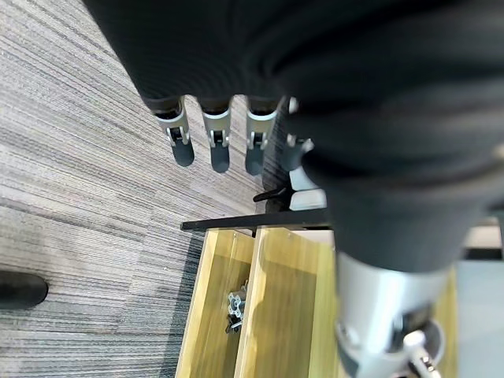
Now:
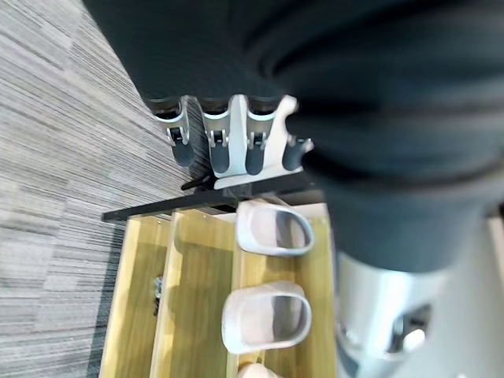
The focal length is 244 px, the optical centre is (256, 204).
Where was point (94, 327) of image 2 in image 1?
[167, 335]
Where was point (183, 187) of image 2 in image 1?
[255, 199]
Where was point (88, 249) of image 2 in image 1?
[168, 256]
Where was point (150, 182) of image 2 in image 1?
[224, 193]
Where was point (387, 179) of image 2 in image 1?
on the gripper
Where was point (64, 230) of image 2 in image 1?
[150, 237]
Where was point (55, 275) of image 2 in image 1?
[139, 279]
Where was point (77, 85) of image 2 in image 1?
hidden
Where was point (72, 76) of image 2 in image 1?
hidden
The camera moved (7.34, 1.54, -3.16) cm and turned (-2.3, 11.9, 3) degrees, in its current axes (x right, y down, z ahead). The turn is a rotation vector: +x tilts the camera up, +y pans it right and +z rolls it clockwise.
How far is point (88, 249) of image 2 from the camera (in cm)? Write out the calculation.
Same point in image 1: (168, 256)
Lens distortion: small
Without the rotation = (168, 256) rotated by (2.3, -11.9, -3) degrees = (109, 257)
Shift in x = 109 − 88 = 21 px
Pixels from centre = 109 − 256 = -147 px
Depth = (focal length × move right − pixels from centre × move ahead) ÷ shift = (244 × 7.34 − (-147) × (-3.16)) ÷ 21 = (1790.96 − 464.52) ÷ 21 = 1326.44 ÷ 21 = 63.2 cm
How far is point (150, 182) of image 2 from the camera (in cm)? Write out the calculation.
Same point in image 1: (224, 193)
Lens distortion: small
Without the rotation = (224, 193) rotated by (2.3, -11.9, -3) degrees = (169, 185)
Shift in x = 169 − 150 = 19 px
Pixels from centre = 169 − 256 = -87 px
Depth = (focal length × move right − pixels from centre × move ahead) ÷ shift = (244 × 7.34 − (-87) × (-3.16)) ÷ 19 = (1790.96 − 274.92) ÷ 19 = 1516.04 ÷ 19 = 79.8 cm
